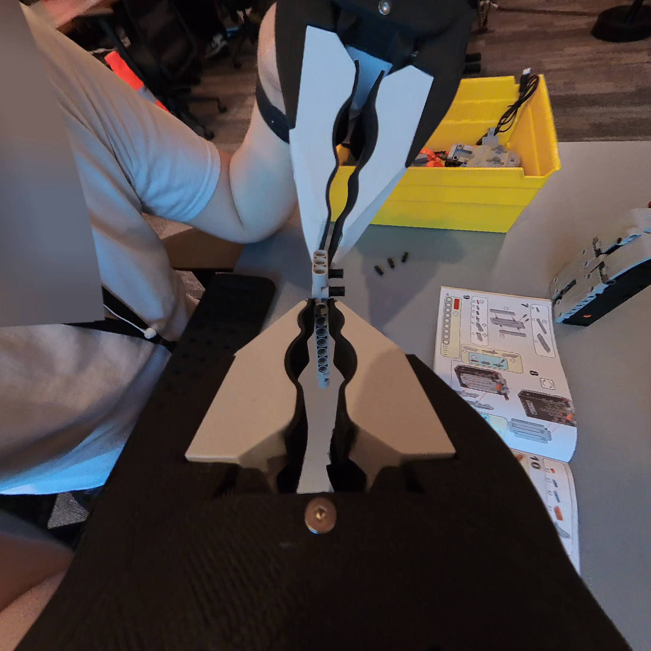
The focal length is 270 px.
How far is the surface at x=544, y=273 from me, looking through this camera in inches?

13.7 in

How far is the open instruction booklet near x=493, y=359 from me, looking through this camera in inches?

11.7 in

How far is the grey-black assembly near x=606, y=274 from me, looking through this camera in inches?

9.9 in

How far is the surface at x=141, y=500 from me, looking through this camera in inches?

2.2 in

How far is the surface at x=113, y=35 from me, looking through this camera in inches?

60.2 in

How far is the surface at x=305, y=188 from me, looking through this camera in inches?

5.4 in

